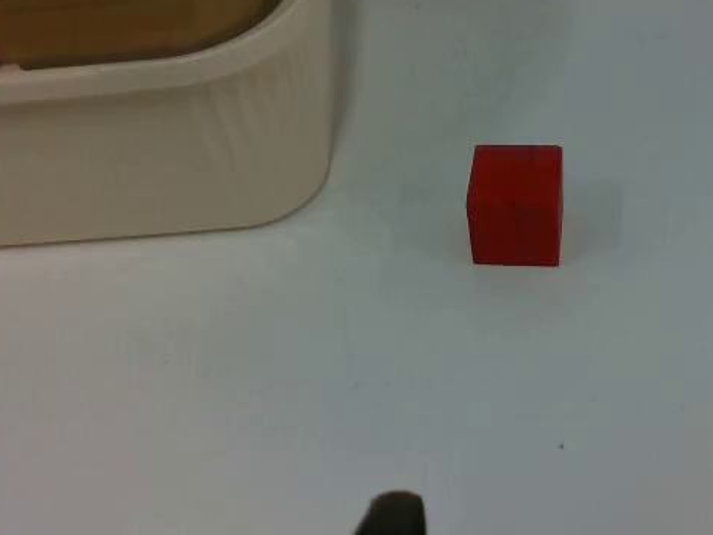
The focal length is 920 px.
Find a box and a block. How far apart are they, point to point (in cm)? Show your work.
Box: pixel (159, 129), depth ~ 48.4 cm
Block: pixel (517, 203), depth ~ 47.5 cm
Offset across the image ~ 19.1 cm
Depth offset = 48.4 - 47.5 = 0.9 cm
Straight-line distance = sqrt(offset across the image**2 + depth offset**2) = sqrt(19.1**2 + 0.9**2) = 19.1 cm
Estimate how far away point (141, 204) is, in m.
0.532
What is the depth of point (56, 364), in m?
0.497
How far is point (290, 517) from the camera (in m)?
0.425
